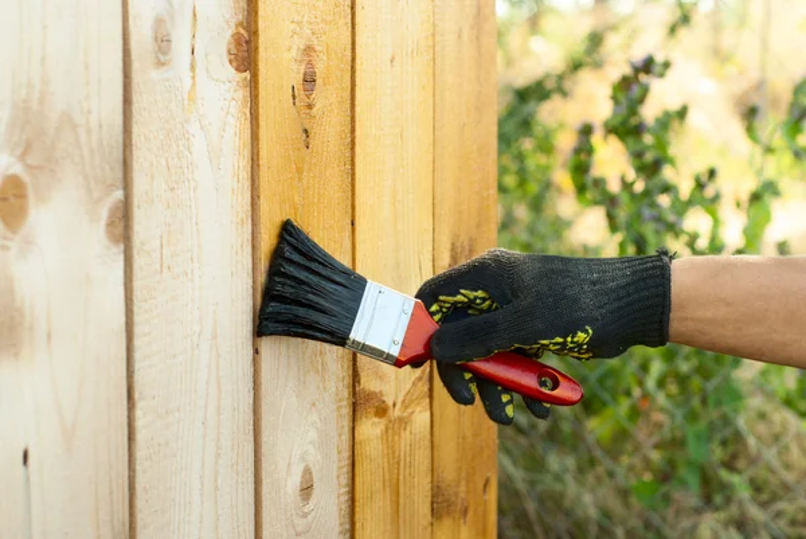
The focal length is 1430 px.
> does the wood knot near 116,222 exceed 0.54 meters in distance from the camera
yes
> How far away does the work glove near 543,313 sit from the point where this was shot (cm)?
99.7 centimeters
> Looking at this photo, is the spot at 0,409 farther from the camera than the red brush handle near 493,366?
no
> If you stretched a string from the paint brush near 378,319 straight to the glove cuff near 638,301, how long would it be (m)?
0.188 meters
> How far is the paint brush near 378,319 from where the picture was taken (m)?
0.986 meters
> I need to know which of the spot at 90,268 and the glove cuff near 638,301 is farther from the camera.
the glove cuff near 638,301
